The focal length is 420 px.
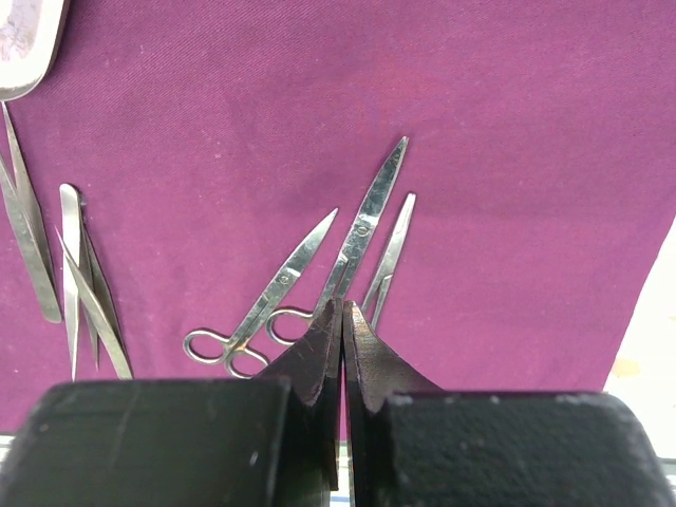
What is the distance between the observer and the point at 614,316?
8.28 inches

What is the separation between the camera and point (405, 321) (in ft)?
0.731

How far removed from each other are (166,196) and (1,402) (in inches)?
9.44

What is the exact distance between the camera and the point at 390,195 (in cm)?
17.9

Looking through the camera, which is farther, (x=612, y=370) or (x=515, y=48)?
(x=612, y=370)

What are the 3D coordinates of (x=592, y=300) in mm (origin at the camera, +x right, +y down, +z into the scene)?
(122, 20, 205)

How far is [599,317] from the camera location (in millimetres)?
212

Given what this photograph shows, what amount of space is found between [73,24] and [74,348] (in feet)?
0.555

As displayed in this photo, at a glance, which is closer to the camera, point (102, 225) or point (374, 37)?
point (374, 37)

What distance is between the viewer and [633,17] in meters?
0.135

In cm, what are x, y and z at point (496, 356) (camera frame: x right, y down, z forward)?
(8.5, 5.4, 23.4)

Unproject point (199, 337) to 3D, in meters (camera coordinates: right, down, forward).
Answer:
(-0.086, 0.045, 0.241)

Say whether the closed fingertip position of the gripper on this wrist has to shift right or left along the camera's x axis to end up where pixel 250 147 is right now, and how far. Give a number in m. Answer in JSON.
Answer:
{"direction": "left", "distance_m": 0.038}

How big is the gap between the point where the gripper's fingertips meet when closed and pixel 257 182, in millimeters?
70

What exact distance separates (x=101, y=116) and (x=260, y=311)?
11.6 cm

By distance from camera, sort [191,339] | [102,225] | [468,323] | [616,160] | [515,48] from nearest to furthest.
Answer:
[515,48]
[616,160]
[102,225]
[468,323]
[191,339]

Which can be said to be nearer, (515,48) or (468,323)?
(515,48)

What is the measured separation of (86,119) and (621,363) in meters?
0.294

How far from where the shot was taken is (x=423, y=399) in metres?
0.033

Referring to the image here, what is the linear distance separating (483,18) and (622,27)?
46 millimetres

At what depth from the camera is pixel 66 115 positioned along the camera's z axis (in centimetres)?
16.7

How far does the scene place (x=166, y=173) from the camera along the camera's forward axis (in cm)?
18.0

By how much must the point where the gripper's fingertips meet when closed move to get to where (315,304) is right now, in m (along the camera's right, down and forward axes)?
(-0.015, 0.006, 0.071)

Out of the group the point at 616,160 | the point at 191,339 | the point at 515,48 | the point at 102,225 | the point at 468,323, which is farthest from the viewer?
the point at 191,339

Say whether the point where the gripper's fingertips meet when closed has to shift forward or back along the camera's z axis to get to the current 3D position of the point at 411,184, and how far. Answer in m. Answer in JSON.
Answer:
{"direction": "forward", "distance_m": 0.026}

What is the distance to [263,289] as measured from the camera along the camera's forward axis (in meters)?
0.215

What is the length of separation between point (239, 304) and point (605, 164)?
7.18 inches
